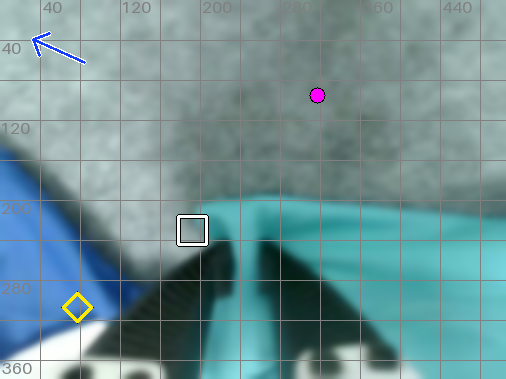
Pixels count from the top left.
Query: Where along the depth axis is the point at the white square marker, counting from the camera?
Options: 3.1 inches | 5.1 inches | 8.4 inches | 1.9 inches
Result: 5.1 inches
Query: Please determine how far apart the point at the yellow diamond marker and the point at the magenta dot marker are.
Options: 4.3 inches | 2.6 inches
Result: 4.3 inches
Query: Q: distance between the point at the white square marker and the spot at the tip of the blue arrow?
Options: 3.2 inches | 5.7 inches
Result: 3.2 inches
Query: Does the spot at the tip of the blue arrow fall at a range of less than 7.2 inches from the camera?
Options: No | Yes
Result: Yes
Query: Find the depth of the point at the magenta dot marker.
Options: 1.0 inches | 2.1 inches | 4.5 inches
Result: 4.5 inches
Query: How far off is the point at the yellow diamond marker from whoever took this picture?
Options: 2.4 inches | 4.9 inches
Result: 4.9 inches
